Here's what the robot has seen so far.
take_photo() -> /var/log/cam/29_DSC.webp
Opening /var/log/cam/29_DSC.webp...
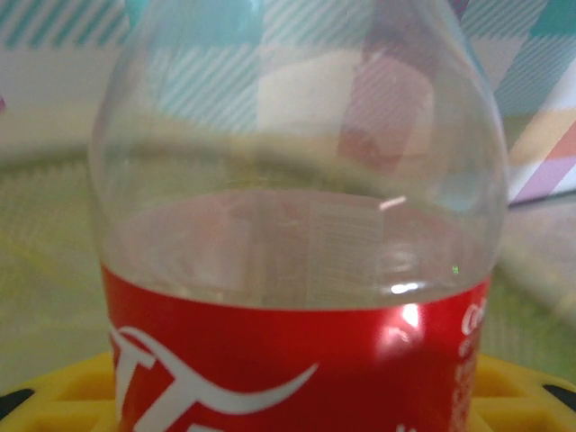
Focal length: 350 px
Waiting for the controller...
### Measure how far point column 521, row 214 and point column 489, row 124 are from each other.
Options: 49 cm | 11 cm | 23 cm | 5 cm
23 cm

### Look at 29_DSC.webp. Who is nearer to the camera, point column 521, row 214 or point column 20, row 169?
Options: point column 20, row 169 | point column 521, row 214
point column 20, row 169

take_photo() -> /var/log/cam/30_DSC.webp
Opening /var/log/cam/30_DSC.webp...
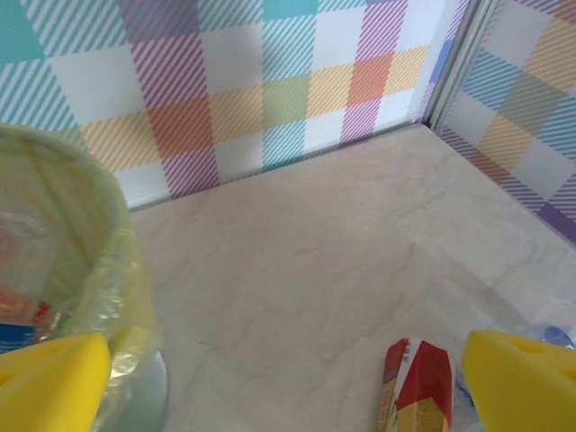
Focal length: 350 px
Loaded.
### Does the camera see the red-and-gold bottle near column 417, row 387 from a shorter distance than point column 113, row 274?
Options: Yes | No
No

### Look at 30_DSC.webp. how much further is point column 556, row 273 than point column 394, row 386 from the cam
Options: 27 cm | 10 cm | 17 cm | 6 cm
17 cm

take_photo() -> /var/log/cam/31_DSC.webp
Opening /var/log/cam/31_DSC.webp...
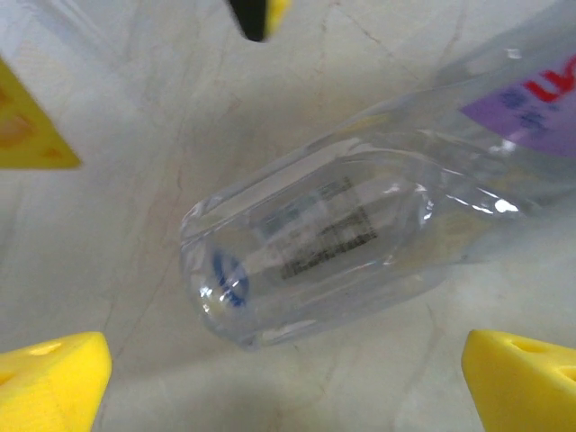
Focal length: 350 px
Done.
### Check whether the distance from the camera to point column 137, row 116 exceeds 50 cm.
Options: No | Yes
No

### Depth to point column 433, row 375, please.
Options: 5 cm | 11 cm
11 cm

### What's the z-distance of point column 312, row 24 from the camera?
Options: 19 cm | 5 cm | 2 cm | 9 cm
19 cm

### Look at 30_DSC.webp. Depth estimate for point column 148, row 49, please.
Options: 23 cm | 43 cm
43 cm

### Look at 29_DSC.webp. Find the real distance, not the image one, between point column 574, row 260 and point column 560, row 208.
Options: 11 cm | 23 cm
11 cm

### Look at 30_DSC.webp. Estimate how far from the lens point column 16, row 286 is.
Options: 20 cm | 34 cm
34 cm

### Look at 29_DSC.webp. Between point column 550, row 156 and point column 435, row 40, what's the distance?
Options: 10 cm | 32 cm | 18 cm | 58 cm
32 cm

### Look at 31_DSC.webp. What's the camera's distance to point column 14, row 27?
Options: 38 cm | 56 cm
38 cm

